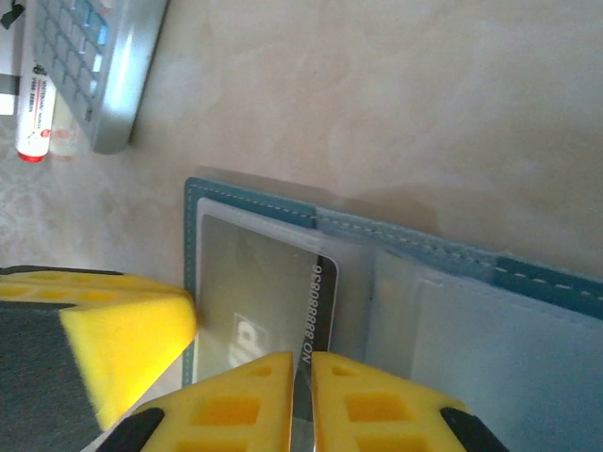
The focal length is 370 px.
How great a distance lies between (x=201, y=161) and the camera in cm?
13.0

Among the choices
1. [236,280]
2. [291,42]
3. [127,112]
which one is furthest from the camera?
[127,112]

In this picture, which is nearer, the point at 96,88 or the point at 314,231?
the point at 314,231

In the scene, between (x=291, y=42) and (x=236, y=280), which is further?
(x=236, y=280)

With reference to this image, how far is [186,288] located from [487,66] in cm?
12.4

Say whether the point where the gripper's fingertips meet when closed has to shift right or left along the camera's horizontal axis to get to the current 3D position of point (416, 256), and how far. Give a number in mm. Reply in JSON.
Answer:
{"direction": "right", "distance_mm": 25}

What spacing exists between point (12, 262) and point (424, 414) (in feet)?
1.297

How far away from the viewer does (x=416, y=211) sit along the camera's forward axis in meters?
0.082

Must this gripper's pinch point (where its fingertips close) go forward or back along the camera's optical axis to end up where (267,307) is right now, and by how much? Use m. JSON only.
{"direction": "forward", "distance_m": 0.023}

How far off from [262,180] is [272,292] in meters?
0.034

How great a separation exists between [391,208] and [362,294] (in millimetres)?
23

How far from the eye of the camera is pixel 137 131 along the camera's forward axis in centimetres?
15.7

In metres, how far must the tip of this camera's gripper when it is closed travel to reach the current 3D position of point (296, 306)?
0.020

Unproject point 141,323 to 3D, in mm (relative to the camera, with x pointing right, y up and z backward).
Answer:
(-47, -28, -109)

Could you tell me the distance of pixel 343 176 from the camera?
93mm

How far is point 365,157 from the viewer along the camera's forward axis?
0.088 meters

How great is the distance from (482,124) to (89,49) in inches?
5.46

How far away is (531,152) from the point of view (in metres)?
0.066

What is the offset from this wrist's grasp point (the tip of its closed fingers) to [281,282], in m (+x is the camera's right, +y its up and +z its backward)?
(-0.007, 0.020, -0.017)

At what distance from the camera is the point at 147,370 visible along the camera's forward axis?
10.9 cm

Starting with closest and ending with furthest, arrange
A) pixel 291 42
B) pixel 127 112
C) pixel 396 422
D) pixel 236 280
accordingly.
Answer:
1. pixel 396 422
2. pixel 291 42
3. pixel 236 280
4. pixel 127 112

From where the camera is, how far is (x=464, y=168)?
74 millimetres

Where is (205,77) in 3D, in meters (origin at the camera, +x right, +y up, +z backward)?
(-0.032, 0.051, -0.122)

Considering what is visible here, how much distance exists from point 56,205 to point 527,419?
268mm

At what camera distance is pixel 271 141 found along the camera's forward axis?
107 millimetres

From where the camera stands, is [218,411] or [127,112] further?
[127,112]

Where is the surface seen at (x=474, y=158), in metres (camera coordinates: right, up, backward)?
(0.034, 0.014, -0.073)
